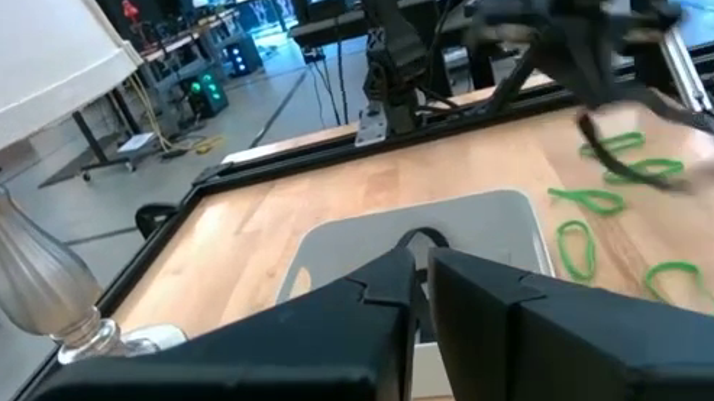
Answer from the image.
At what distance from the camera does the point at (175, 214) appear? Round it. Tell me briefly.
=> Depth: 29 inches.
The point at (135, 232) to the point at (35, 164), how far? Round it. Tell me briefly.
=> My estimate is 93 inches.
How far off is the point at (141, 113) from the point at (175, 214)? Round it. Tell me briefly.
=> Roughly 163 inches in a straight line.
